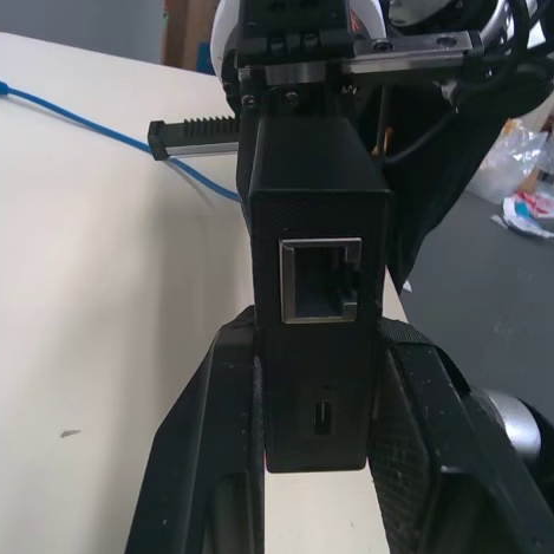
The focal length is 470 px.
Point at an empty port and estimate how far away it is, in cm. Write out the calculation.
Pixel: (319, 279)
Endpoints: (320, 239), (320, 323)
Size in pixels = 323 − 239 = 84 px
True size ≈ 1.4 cm
Distance = focal length × true size ÷ size in pixels = 470 × 1.4 ÷ 84 = 7.8 cm
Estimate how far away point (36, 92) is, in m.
0.414
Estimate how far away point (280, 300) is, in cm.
7.7
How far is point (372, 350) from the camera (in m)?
0.080
